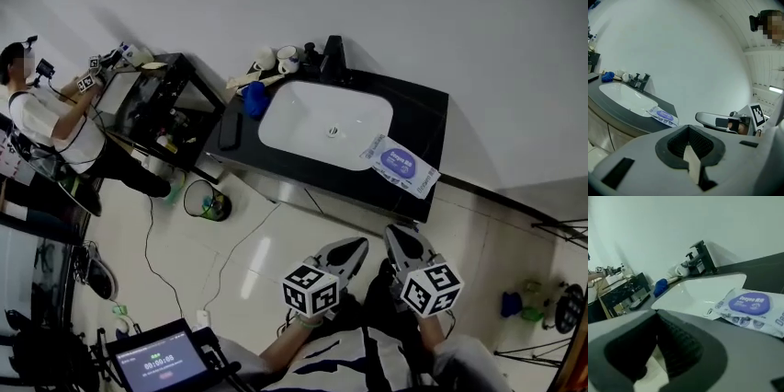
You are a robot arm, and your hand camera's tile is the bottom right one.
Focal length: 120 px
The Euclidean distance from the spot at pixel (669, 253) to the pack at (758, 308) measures 0.716 m.
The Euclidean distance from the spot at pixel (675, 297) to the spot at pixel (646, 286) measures 0.627 m.
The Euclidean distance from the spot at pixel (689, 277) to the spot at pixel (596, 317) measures 1.238 m.
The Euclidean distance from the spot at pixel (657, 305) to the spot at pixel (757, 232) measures 0.613 m.
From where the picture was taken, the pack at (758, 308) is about 0.281 m away.
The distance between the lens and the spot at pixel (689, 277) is 0.771 m.
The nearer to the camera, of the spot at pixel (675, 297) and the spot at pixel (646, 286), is the spot at pixel (675, 297).
